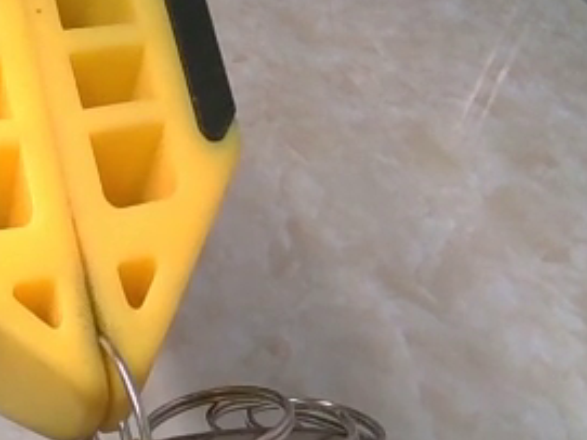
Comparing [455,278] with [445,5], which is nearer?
[455,278]

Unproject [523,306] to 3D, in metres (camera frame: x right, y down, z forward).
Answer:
(0.131, 0.050, 0.527)

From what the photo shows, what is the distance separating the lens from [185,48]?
0.113 meters

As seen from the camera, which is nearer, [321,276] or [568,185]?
[321,276]

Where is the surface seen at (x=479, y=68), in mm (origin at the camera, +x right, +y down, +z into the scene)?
(145, -121, 715)

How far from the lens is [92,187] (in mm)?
101

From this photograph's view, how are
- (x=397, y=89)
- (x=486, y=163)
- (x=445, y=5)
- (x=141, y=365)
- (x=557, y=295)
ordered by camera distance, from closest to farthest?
(x=141, y=365)
(x=557, y=295)
(x=486, y=163)
(x=397, y=89)
(x=445, y=5)

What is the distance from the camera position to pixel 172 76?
0.111 m

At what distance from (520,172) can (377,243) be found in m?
0.147

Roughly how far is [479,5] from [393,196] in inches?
11.92

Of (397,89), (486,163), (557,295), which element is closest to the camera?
(557,295)

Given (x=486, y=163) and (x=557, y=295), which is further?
(x=486, y=163)

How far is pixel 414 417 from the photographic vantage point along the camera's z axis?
1.470 feet

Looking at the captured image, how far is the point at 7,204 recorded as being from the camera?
0.340 ft

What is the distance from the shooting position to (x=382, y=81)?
66.5cm

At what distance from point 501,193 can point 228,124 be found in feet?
1.670

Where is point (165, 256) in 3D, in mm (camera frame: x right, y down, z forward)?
(-16, 4, 103)

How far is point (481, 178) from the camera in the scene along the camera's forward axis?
60.7cm

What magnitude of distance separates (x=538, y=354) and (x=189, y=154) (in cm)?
42.8

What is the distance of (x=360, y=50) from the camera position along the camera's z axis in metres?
0.689

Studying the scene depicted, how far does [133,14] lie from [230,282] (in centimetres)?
37.2

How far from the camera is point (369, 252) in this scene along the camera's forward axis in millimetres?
526

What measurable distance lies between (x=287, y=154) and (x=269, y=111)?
0.045 m
